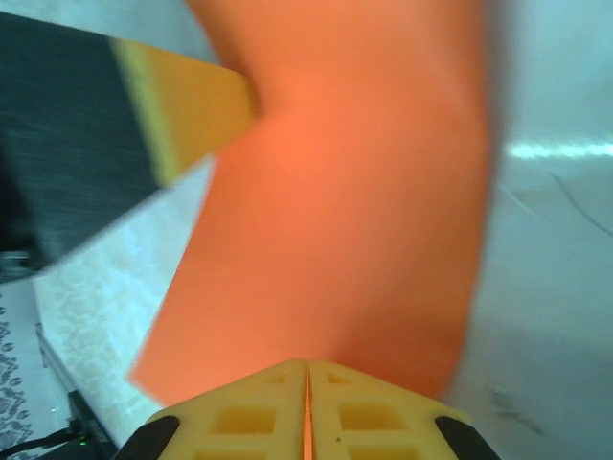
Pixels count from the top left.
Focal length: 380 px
Question: Report the depth value at the point at x=262, y=217. Answer in cm. Number only.
Answer: 12.5

Question: How far is the point at x=588, y=181 from me, looking through this camera in cm? Number only.
Answer: 6.2

Question: What's the depth to the point at x=333, y=275 in cm? Number only.
Answer: 10.8

Question: Estimate depth: the point at x=27, y=270. Answer in cm. Number only.
Answer: 9.4

